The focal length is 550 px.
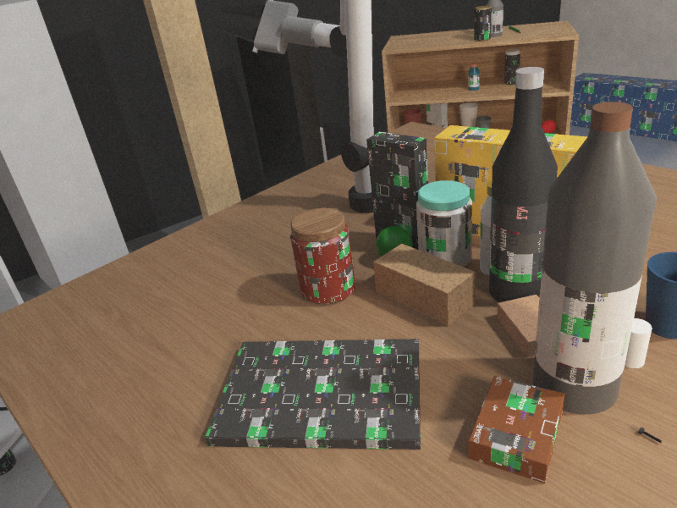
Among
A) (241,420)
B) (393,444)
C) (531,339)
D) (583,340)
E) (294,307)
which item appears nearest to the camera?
(583,340)

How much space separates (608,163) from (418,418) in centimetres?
30.9

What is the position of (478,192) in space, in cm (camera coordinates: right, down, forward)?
(22.0, -9.6, 86.9)

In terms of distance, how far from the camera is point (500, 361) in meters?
0.659

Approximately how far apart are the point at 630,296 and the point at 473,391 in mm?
200

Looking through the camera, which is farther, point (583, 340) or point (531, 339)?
point (531, 339)

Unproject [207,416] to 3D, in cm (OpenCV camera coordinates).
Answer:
(-15.1, 18.8, 63.8)

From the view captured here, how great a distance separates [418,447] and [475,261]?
36.4cm

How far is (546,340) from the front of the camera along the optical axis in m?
0.564

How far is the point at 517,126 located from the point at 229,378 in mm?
452

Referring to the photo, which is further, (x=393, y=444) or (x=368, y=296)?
(x=368, y=296)

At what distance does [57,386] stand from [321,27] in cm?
75.2

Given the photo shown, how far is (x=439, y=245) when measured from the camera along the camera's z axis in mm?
805

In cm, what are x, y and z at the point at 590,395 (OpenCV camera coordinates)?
(25.6, 14.4, 56.4)

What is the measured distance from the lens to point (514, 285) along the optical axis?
72.6 centimetres

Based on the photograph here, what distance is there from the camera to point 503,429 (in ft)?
1.769

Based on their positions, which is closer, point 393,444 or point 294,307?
point 393,444

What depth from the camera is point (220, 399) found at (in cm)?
64.0

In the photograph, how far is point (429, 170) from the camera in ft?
3.816

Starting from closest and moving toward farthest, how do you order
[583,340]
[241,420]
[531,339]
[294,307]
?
[583,340]
[241,420]
[531,339]
[294,307]

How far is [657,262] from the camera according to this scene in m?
0.662

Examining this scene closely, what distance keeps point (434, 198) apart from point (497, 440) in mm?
361

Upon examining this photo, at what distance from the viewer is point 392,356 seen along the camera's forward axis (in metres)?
0.667
